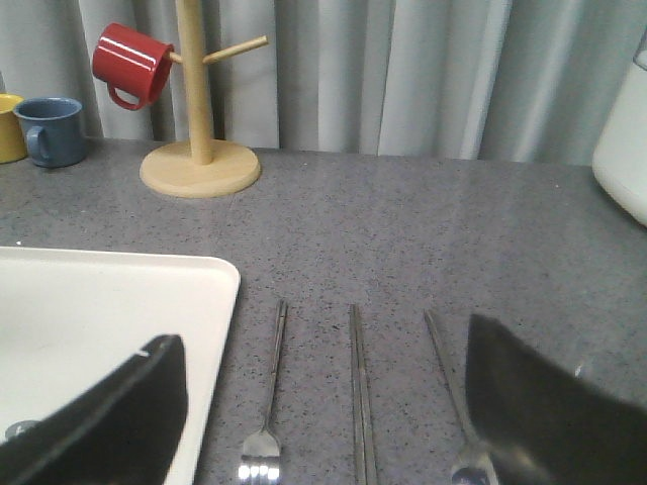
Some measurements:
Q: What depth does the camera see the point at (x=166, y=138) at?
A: ~73.0 cm
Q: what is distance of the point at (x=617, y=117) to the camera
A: ~59.2 cm
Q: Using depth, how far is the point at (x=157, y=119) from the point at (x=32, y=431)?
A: ~69.9 cm
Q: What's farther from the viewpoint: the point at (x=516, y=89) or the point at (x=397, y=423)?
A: the point at (x=516, y=89)
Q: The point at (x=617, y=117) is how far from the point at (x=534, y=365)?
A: ~61.0 cm
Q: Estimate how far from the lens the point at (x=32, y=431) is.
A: ~7.6 cm
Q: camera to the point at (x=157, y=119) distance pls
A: ~72.0 cm
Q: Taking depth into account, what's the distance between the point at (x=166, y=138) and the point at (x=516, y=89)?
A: ~49.8 cm
